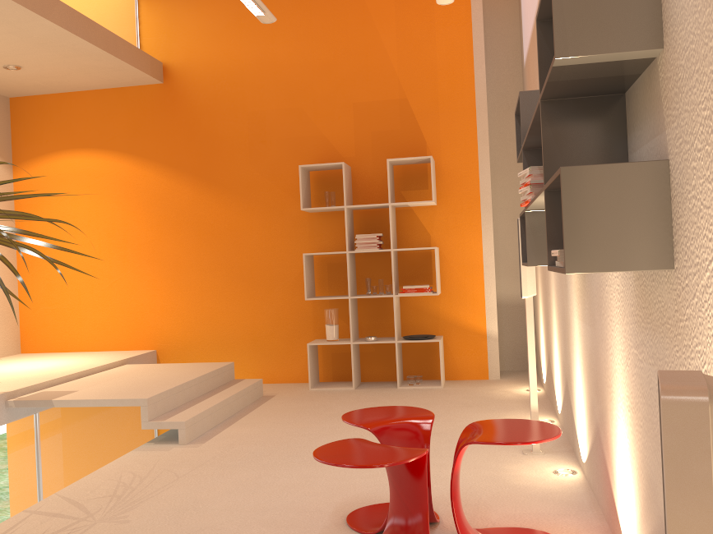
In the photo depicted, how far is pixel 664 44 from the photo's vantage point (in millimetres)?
1729

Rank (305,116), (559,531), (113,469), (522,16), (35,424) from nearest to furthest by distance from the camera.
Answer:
1. (559,531)
2. (113,469)
3. (35,424)
4. (522,16)
5. (305,116)

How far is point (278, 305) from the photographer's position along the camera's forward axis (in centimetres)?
692

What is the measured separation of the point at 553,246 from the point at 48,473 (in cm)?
455

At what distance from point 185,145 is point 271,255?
4.50ft

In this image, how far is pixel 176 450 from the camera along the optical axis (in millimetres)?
4521

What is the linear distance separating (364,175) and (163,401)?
2893mm

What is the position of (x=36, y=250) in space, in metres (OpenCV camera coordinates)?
(-1.10, -0.06, 2.50)

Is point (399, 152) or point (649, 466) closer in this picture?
point (649, 466)

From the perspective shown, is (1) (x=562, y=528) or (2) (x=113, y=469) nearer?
(1) (x=562, y=528)

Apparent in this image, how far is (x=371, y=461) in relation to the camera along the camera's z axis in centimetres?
242

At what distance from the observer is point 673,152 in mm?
1697

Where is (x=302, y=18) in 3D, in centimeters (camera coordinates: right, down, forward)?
(-51, -234, 685)

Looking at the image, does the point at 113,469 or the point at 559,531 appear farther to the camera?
the point at 113,469

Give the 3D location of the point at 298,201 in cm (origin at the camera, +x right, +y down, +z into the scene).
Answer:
(-55, -62, 688)

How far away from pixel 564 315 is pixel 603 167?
2.57 meters

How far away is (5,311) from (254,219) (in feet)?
8.68

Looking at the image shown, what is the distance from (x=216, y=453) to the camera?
4.41m

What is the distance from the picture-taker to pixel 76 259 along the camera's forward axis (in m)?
7.27

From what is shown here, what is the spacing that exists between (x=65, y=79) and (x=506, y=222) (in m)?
4.37

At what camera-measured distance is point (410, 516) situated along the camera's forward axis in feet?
8.84

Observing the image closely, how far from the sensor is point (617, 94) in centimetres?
221

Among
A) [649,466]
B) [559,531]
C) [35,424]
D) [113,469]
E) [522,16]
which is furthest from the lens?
[522,16]
